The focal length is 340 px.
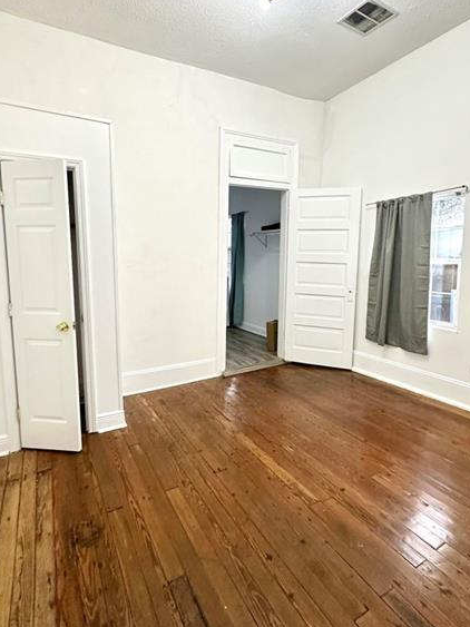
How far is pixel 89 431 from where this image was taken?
108 inches

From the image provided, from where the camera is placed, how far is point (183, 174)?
342 cm

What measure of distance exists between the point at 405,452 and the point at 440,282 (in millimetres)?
1683

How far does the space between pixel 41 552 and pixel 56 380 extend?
1.04 metres

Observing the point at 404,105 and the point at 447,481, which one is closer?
the point at 447,481

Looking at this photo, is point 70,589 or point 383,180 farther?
point 383,180

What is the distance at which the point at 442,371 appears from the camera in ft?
10.5

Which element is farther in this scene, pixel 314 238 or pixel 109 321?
pixel 314 238

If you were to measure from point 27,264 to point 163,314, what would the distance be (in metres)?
1.47

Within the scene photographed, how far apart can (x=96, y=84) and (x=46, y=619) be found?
363 centimetres

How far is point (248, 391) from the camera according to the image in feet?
11.5

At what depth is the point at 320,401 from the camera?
129 inches

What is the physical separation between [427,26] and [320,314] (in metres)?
2.92

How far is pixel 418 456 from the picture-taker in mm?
2387

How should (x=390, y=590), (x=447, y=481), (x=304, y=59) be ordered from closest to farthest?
(x=390, y=590) < (x=447, y=481) < (x=304, y=59)

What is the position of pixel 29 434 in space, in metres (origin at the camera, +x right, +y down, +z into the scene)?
(-1.43, 0.84, 2.48)

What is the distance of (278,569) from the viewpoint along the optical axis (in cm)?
157

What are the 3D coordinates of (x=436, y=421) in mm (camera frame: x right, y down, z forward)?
(1670, 882, 2851)

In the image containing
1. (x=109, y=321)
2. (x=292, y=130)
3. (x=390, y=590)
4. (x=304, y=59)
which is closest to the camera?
(x=390, y=590)

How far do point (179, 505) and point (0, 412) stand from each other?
4.64 ft

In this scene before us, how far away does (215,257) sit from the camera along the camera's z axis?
373 cm

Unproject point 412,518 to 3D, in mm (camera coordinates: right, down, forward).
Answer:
(934, 1064, 1841)

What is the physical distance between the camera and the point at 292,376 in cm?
392
